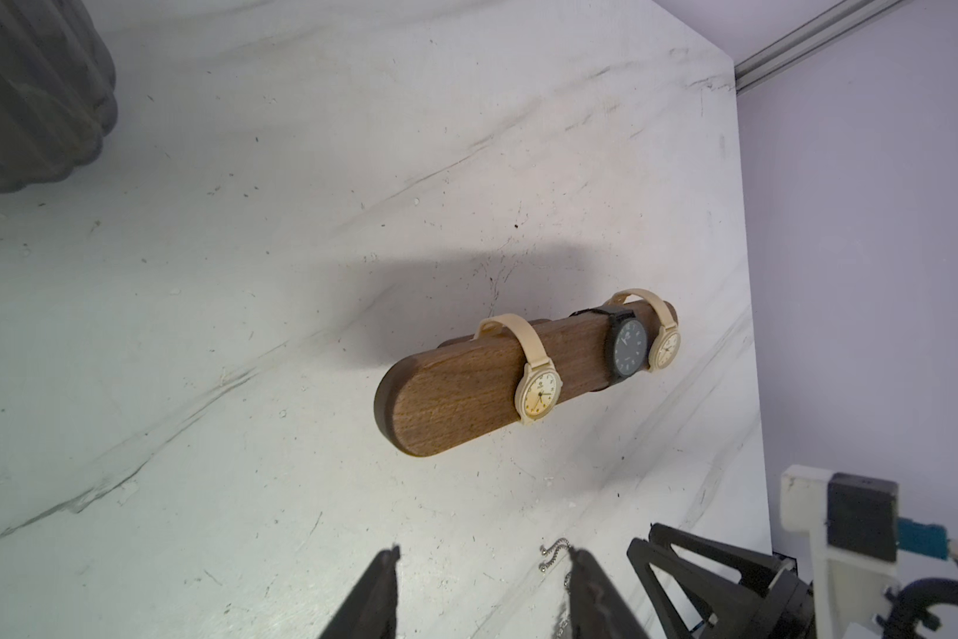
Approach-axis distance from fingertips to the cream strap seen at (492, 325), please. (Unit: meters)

0.169 meters

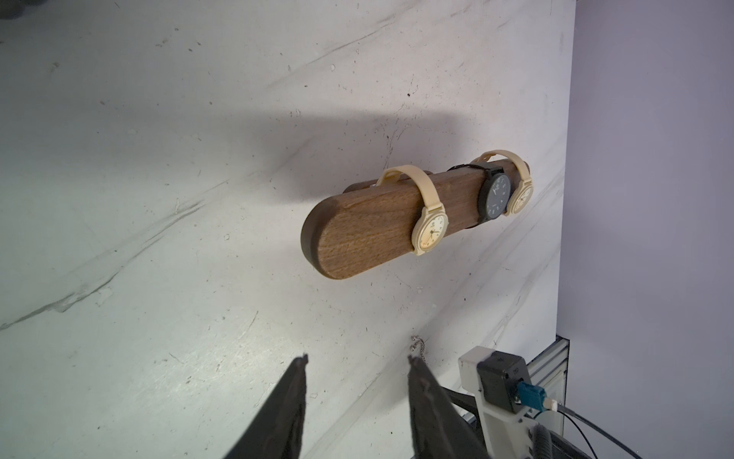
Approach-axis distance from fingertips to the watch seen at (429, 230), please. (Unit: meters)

0.104 meters

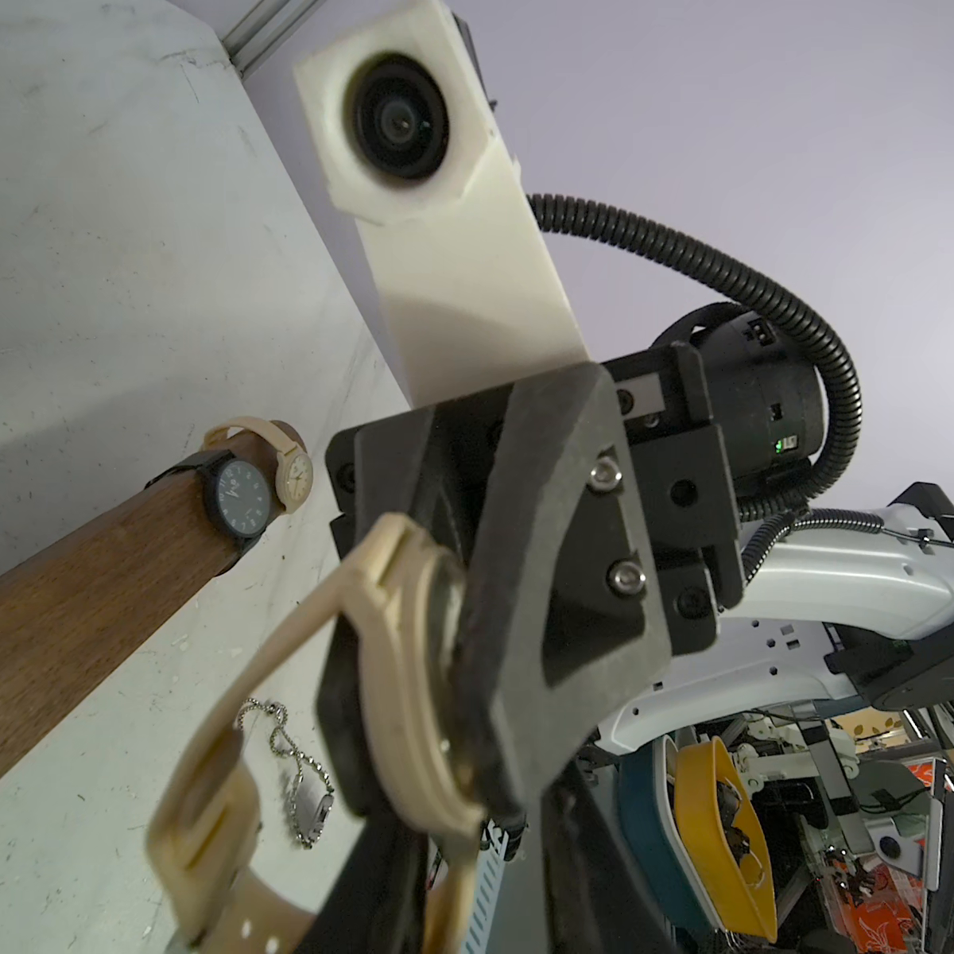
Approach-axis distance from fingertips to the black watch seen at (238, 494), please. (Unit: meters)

0.184 meters

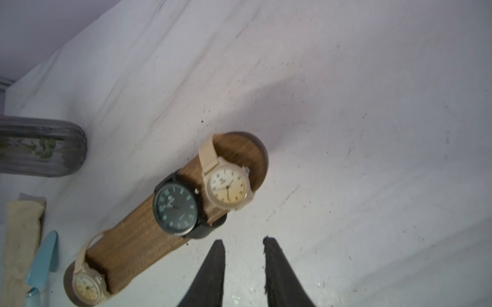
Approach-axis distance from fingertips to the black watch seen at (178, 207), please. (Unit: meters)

0.040 meters

